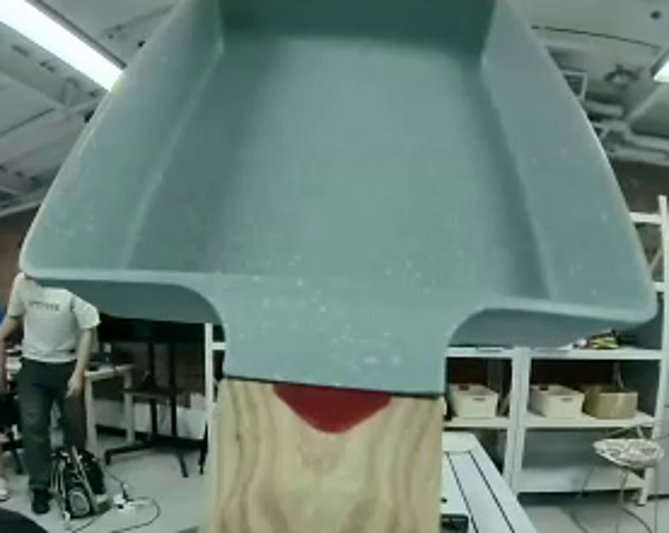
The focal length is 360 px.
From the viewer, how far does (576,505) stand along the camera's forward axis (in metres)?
1.83

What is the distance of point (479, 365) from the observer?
256.8cm

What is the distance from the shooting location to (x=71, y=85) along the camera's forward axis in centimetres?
228.1

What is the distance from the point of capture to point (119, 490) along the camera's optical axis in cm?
195.3

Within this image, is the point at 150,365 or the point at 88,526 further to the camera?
the point at 150,365

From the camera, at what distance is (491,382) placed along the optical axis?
2.51 m

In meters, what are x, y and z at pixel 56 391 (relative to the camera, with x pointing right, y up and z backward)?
(-1.740, -0.715, -1.819)

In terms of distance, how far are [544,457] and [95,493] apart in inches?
122.17

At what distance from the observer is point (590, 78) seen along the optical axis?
225.0cm

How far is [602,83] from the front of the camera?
2.26 metres

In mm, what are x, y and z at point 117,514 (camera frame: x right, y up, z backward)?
(-1346, -1474, -1668)

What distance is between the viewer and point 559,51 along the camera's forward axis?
206.5 cm

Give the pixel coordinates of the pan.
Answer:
(329, 170)

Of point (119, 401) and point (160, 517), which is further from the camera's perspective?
point (119, 401)

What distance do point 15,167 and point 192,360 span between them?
3120mm

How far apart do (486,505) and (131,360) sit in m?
3.39

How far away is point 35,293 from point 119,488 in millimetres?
1457

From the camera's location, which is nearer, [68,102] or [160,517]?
[160,517]
